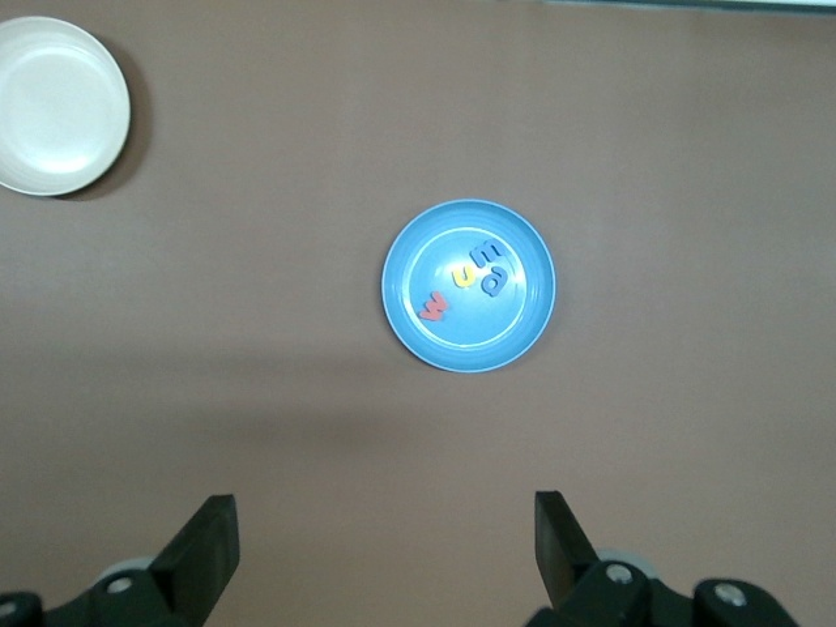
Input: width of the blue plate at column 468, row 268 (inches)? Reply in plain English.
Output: The breadth of the blue plate at column 468, row 268 is about 7.7 in.
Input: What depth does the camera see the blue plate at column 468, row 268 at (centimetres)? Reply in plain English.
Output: Along the camera's viewing axis, the blue plate at column 468, row 268 is 59.4 cm out.
